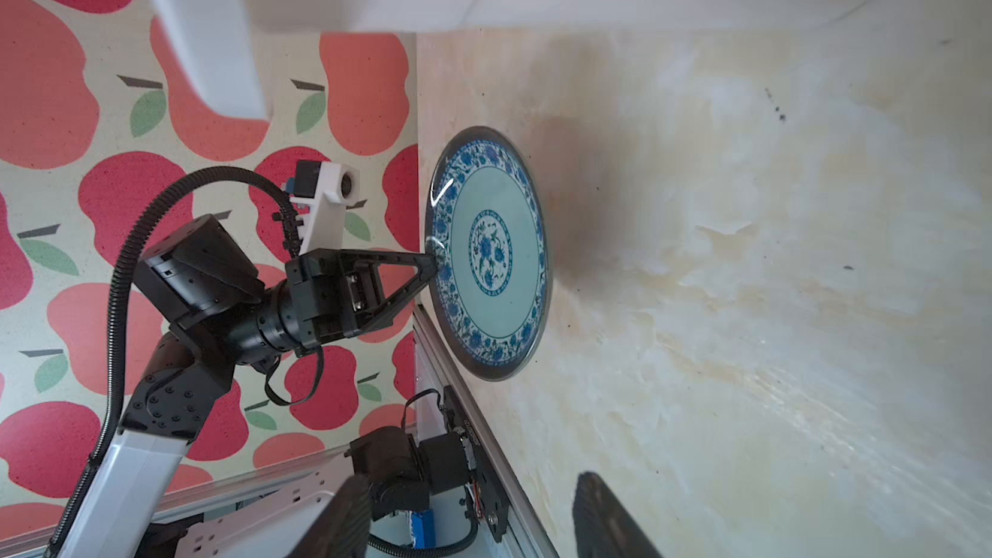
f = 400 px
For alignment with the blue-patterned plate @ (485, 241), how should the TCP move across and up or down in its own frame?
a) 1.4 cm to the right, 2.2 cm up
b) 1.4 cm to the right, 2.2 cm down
b
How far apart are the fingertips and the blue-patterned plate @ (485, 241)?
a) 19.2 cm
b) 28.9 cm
a
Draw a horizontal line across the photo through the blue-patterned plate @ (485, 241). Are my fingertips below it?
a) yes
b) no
a
